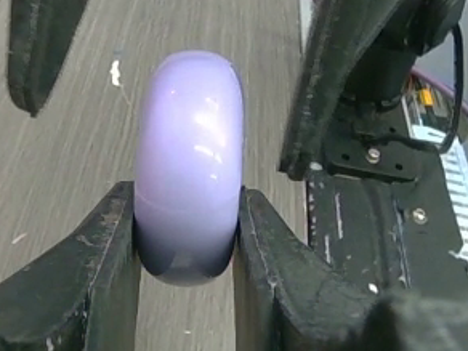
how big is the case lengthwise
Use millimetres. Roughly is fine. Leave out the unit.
46
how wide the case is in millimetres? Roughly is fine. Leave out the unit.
20
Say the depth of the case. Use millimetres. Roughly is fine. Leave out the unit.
116
